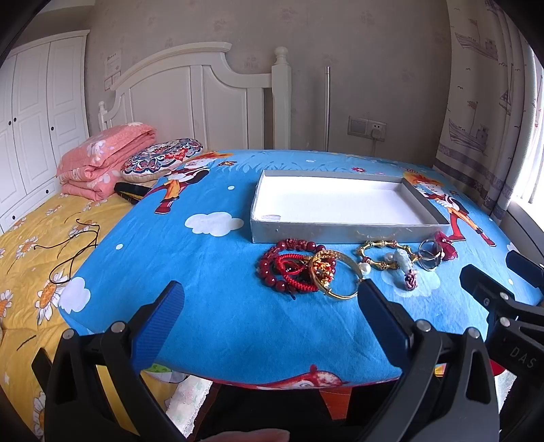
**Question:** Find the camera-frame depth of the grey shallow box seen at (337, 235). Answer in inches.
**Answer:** 9.7 in

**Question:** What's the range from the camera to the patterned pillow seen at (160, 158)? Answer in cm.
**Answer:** 68.4 cm

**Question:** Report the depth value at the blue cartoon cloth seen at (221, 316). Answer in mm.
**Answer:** 176 mm

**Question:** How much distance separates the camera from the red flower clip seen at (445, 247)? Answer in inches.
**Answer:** 8.2 in

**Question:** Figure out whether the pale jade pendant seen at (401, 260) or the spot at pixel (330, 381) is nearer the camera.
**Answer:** the spot at pixel (330, 381)

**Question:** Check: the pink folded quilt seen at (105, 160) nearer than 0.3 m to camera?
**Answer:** no

